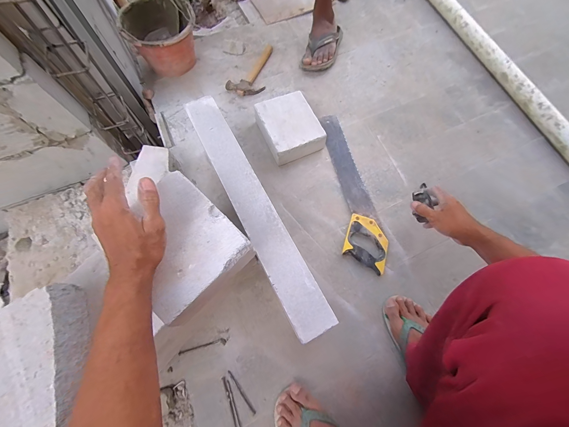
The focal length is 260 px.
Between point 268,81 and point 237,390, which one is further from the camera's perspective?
point 268,81

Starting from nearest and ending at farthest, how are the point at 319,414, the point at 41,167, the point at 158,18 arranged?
the point at 319,414 < the point at 41,167 < the point at 158,18

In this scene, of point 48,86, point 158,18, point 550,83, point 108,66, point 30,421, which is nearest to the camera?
point 30,421

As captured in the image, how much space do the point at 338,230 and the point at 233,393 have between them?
18.00 inches

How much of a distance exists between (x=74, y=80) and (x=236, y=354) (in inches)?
31.50

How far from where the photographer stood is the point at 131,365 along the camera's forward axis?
0.268 m

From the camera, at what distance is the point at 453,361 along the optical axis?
0.979 ft

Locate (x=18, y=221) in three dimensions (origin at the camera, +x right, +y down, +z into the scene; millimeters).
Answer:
(-781, 23, 760)

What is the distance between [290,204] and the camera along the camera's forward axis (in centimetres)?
74.2

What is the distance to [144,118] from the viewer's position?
0.915 meters

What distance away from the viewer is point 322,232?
0.714 meters

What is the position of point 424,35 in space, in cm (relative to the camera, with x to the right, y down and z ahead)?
(53.4, -67.8, 98.6)

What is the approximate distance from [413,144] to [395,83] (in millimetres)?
246

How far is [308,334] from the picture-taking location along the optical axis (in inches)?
17.34

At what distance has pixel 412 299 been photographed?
64.5cm

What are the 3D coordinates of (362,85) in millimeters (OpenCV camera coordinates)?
(277, -451, 911)

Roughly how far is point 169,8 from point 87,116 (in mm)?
482

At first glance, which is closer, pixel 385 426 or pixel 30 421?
pixel 30 421

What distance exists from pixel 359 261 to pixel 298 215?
0.206m

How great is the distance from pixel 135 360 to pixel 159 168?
53.4 centimetres

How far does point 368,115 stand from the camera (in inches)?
33.91

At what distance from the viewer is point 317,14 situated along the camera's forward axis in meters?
0.897

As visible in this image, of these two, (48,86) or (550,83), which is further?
(550,83)
